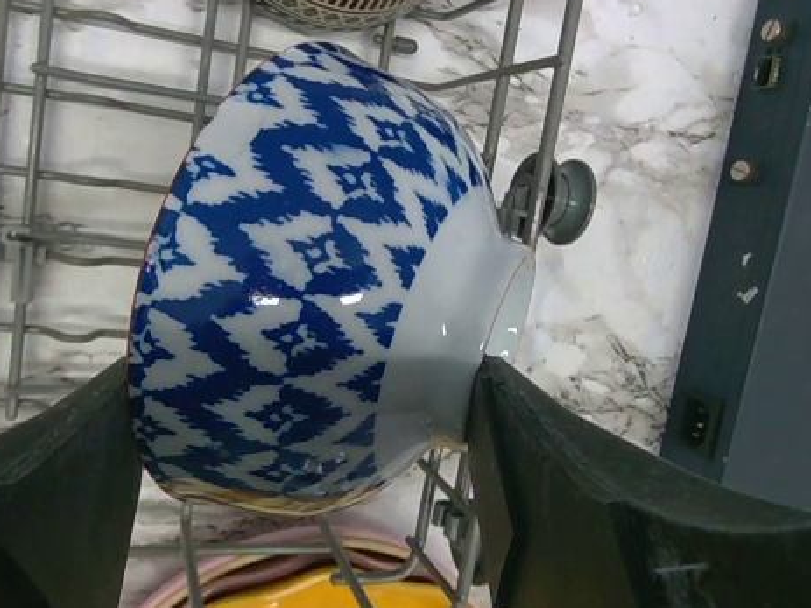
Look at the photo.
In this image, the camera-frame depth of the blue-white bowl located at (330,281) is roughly 4.7 inches.
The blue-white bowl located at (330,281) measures 2.7 inches across.
